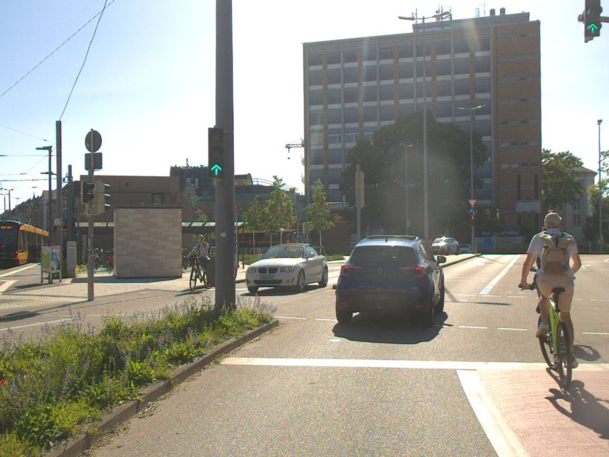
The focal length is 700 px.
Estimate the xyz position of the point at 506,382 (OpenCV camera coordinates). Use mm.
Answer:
(2235, 1623, 7764)

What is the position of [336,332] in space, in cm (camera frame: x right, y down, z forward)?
(53, 164, 1161)

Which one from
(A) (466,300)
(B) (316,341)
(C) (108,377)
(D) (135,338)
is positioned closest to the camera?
(C) (108,377)

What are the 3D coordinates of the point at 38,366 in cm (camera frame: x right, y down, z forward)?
(-280, 139, 739)

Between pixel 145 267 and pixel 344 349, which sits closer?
pixel 344 349

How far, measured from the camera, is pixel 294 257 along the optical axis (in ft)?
71.3

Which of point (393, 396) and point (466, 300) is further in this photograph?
point (466, 300)

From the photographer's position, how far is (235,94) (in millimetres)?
12100

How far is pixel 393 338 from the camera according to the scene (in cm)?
1111

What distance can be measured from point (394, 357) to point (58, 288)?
1650 cm

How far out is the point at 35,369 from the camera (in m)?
7.23

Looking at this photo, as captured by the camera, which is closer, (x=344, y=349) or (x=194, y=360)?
(x=194, y=360)

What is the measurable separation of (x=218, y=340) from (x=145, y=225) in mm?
20769

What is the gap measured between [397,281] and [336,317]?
1345 mm

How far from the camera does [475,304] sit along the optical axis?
16.6m

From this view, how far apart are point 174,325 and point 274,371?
2.56m

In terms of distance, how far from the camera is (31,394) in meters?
6.00

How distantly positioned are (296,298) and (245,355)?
8856mm

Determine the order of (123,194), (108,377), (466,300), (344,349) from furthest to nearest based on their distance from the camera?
(123,194)
(466,300)
(344,349)
(108,377)

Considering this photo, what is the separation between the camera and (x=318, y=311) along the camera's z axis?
15018 millimetres

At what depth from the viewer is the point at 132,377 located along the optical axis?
6.95 metres

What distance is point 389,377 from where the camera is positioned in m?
7.92

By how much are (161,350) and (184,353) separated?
360 millimetres
